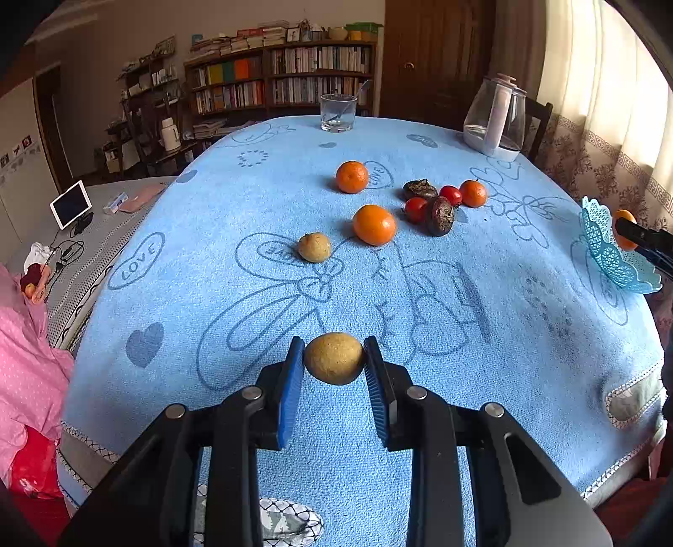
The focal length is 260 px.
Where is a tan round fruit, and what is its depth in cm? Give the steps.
Position in the image: (335, 356)
Edges: (333, 332), (333, 384)
Apparent size = 384 - 332 = 52 px
Actual size ~ 2.3 cm
Distance = focal length * actual size / apparent size = 260 * 2.3 / 52 = 11.5 cm
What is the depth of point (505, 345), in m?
0.163
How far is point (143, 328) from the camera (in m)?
0.158
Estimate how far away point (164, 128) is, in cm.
133.1
